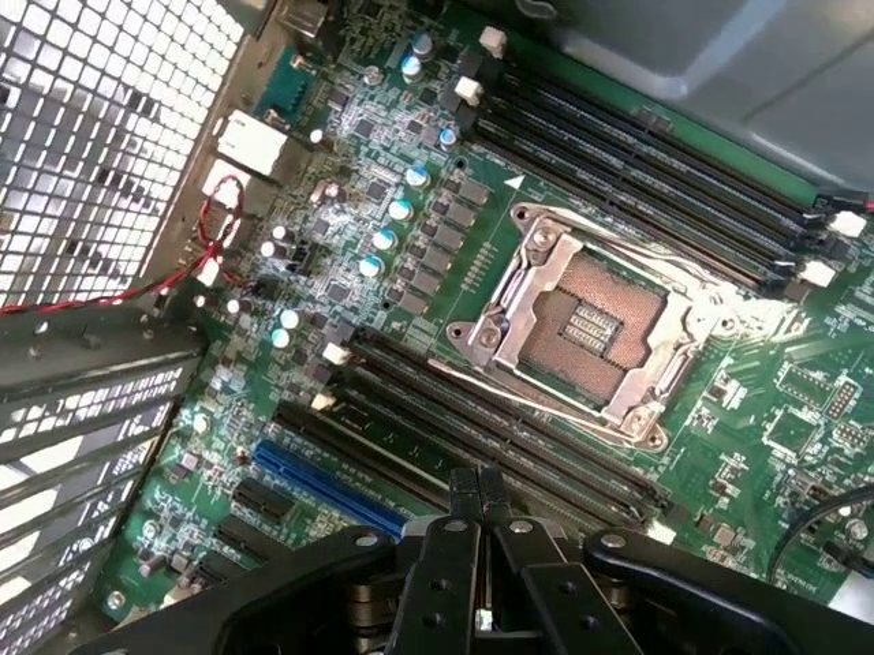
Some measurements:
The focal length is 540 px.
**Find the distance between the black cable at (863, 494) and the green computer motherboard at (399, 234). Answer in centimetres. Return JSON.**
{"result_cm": 19.9}

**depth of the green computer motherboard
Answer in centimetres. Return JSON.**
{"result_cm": 22.8}

